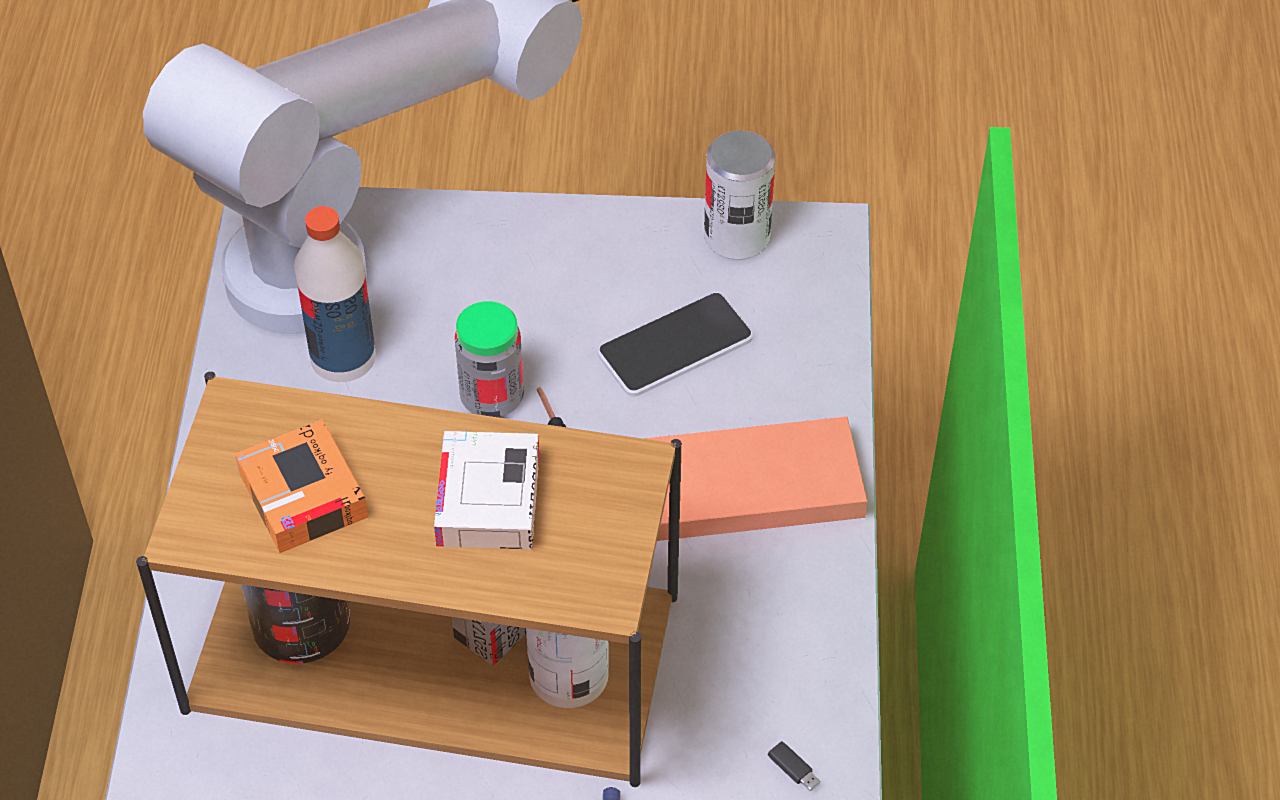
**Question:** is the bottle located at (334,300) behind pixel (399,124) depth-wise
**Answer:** No

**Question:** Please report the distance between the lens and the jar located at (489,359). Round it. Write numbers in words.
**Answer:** Two hundred nineteen centimetres

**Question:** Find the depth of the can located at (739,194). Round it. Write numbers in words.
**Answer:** Two hundred thirty centimetres

